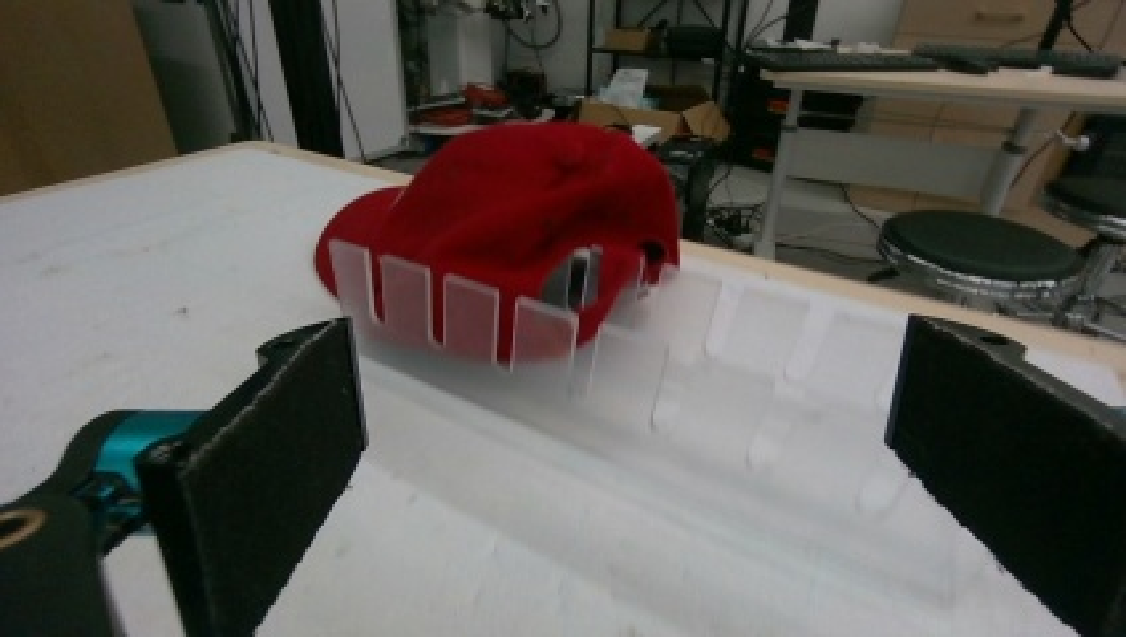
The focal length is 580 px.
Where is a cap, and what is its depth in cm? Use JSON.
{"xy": [516, 218], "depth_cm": 27.0}
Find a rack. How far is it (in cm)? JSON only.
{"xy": [638, 354], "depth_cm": 21.8}
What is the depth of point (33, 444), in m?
0.255
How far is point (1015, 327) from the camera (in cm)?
38.1
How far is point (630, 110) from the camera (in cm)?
255.2
